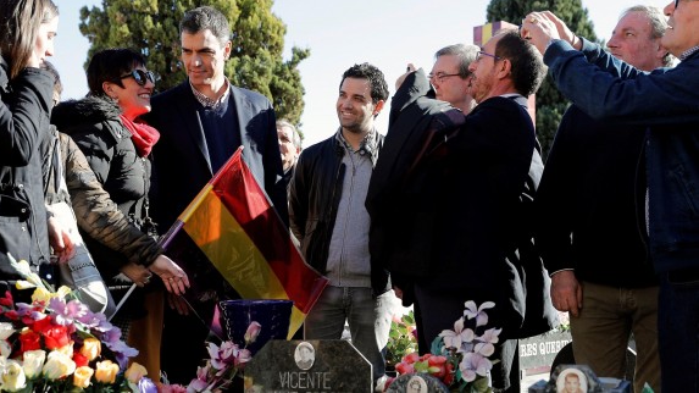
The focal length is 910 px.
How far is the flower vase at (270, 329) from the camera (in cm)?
304.1
